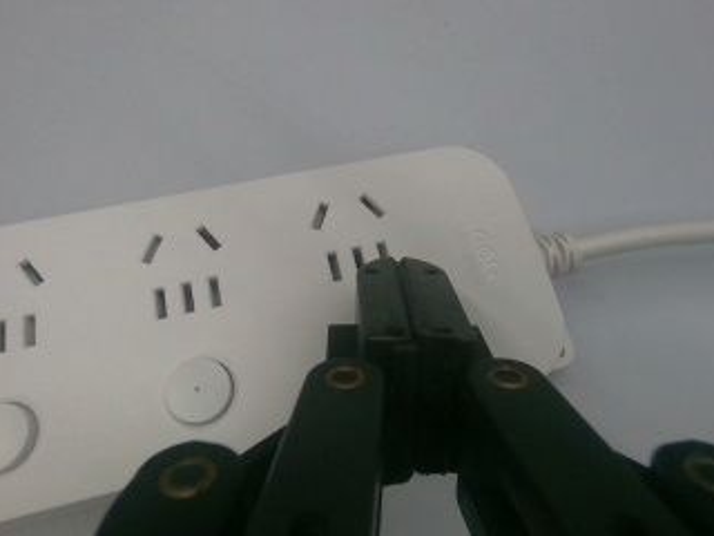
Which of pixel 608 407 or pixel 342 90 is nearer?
pixel 608 407

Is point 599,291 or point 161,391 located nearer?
point 161,391

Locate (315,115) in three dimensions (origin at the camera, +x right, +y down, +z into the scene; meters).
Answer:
(-0.014, -0.053, 0.168)

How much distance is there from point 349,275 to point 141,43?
0.420 ft

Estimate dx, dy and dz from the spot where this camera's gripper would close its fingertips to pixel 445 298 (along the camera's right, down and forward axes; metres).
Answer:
(0.009, -0.003, -0.028)

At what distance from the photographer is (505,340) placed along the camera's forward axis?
11.3 cm

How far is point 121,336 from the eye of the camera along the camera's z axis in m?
0.106

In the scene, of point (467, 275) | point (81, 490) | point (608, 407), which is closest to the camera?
point (81, 490)

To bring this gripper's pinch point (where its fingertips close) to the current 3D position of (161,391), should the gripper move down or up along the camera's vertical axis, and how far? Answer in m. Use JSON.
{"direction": "down", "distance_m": 0.018}

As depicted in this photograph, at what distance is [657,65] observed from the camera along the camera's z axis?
0.187 m

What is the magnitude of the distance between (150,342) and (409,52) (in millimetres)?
139

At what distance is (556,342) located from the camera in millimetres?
114

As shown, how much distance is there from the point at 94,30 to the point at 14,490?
0.517 feet

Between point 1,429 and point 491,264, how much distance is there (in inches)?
4.48

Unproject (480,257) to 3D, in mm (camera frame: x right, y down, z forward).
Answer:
(30, -2, 120)

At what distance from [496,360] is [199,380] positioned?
0.063 meters

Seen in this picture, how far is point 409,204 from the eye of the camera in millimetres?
124

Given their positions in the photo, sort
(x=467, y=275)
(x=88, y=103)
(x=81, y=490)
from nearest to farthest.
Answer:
(x=81, y=490) < (x=467, y=275) < (x=88, y=103)

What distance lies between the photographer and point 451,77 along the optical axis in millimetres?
179

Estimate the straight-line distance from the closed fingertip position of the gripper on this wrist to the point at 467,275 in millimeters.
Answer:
22

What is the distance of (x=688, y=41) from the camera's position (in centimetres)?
19.3

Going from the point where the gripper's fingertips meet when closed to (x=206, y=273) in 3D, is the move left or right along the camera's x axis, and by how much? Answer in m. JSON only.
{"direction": "left", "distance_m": 0.041}

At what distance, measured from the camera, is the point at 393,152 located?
0.165 metres

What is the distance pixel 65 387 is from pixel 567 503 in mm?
99

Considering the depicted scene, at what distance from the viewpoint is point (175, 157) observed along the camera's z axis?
15.9 cm

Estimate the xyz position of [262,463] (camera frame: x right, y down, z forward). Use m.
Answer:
(-0.013, 0.026, 0.065)

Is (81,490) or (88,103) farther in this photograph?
(88,103)
